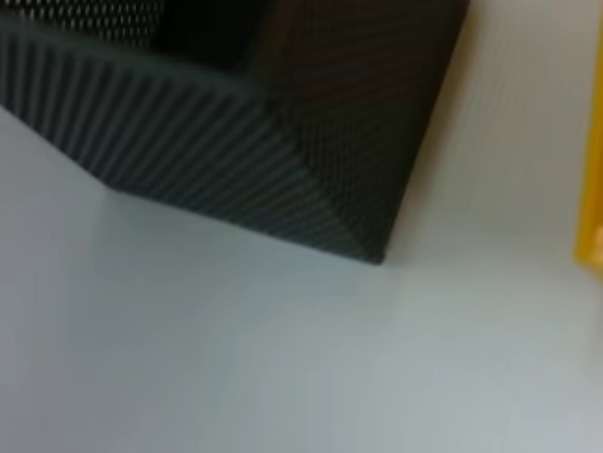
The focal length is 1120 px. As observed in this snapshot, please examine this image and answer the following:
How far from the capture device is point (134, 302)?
0.869 ft

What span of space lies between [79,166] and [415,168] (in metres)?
0.076

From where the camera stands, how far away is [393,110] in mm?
229

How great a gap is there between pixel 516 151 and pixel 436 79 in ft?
0.081

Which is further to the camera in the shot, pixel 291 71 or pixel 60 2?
pixel 60 2

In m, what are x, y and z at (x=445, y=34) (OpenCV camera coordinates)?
(0.032, -0.043, 0.252)

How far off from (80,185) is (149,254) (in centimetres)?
2.6

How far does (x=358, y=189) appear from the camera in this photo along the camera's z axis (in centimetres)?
22.0

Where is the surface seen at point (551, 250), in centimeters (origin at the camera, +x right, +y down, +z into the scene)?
(5.5, 0.5, 24.4)

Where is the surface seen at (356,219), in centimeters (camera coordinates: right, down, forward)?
(1.1, -0.1, 22.4)

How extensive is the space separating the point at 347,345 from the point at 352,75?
7.4 cm

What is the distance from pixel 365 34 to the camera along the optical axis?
0.650 feet

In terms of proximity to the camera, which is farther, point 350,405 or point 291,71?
point 350,405

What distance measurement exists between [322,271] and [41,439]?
72 millimetres

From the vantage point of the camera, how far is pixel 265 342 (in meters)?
0.254

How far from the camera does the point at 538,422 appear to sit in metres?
0.234

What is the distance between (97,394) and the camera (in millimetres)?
261

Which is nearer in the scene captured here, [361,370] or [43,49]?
[43,49]

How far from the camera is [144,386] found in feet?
0.847

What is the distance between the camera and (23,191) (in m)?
0.281
